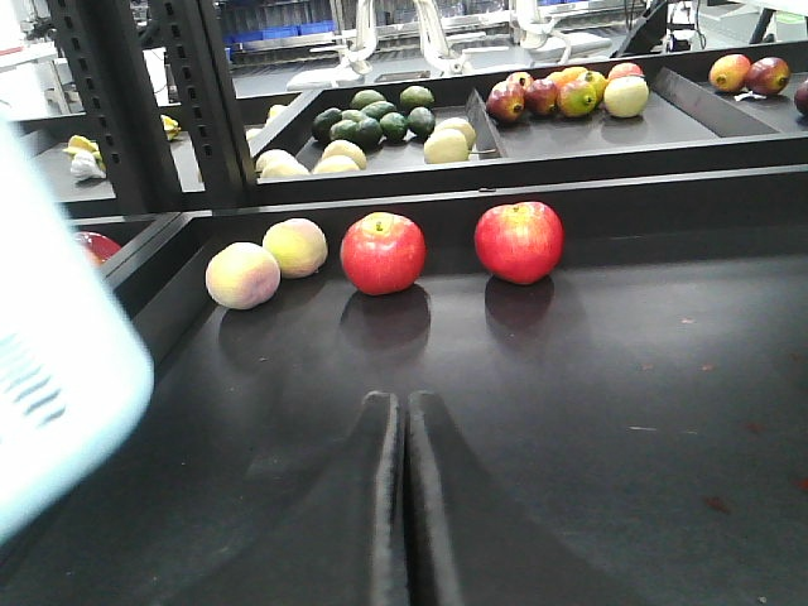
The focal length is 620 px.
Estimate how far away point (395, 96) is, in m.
1.535
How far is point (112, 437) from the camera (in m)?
0.154
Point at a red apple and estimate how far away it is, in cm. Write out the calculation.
Position in the image: (383, 253)
Endpoints: (341, 253), (426, 253)
Size in the image = 426 − 341 = 85 px
Real size ≈ 9.6 cm
Distance from the camera = focal length × real size / size in the image = 620 × 9.6 / 85 = 70.0 cm
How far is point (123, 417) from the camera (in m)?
0.156
